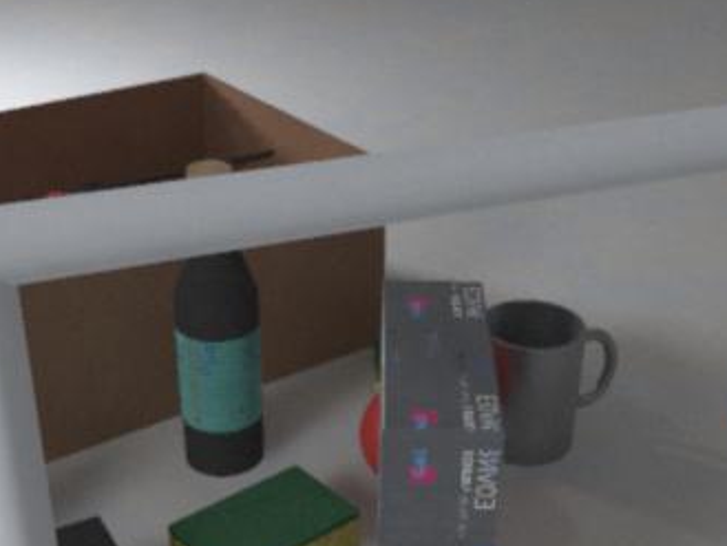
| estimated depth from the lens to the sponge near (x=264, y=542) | 0.74 m |
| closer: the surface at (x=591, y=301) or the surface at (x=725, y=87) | the surface at (x=591, y=301) |
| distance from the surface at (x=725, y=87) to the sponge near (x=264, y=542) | 1.24 m |
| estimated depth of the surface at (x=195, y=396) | 0.84 m |
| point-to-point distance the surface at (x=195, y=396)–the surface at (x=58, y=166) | 0.38 m |
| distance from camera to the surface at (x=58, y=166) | 1.12 m |
